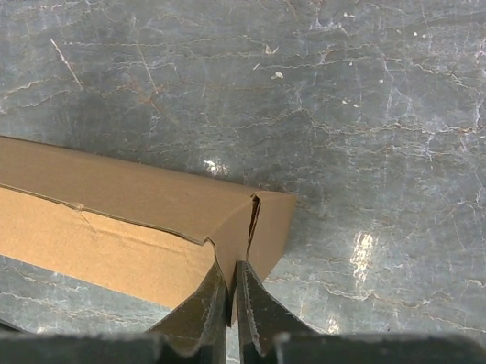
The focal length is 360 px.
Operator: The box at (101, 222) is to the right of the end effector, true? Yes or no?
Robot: no
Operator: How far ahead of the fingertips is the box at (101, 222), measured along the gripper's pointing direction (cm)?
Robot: Around 2.7 centimetres to go.
